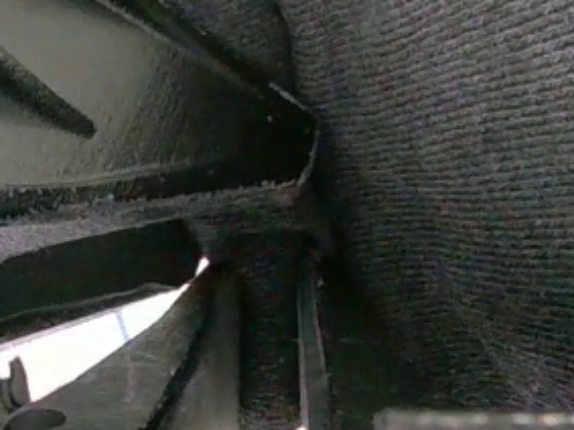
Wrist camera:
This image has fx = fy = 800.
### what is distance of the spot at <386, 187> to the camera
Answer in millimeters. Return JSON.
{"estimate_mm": 112}

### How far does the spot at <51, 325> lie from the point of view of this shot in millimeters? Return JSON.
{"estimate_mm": 124}

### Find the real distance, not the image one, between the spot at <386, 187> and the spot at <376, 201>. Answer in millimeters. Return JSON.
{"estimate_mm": 5}

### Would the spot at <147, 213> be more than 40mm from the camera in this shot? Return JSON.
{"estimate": true}

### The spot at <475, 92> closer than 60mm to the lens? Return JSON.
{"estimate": false}

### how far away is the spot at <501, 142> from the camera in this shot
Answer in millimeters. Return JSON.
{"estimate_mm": 90}

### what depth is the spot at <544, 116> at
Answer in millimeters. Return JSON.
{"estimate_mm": 83}

